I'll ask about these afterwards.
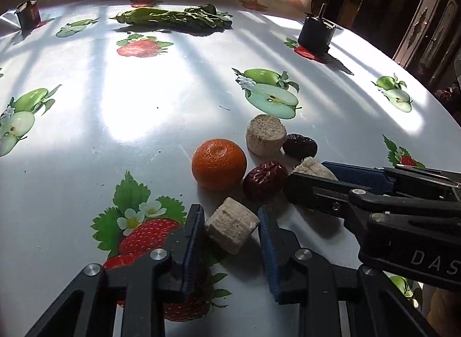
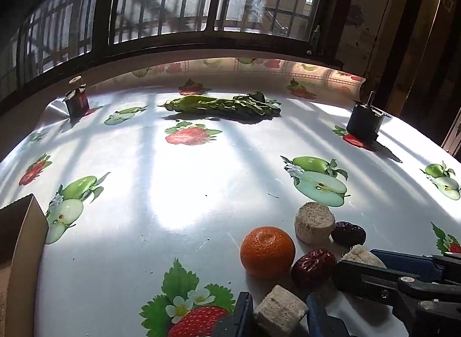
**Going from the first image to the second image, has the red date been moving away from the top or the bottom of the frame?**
the top

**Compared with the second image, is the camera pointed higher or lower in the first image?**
lower

